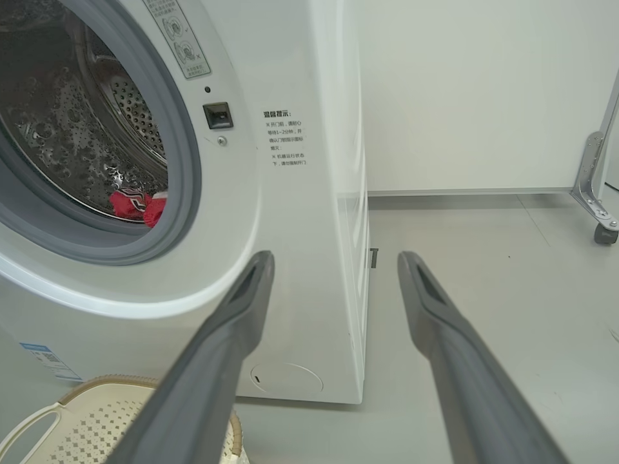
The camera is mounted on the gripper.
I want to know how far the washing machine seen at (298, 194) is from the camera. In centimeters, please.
29
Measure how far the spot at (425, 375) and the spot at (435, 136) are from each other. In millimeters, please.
580
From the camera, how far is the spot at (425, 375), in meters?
0.52
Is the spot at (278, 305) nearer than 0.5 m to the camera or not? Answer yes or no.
yes
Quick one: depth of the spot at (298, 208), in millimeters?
293
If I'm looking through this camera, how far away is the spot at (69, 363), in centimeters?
53
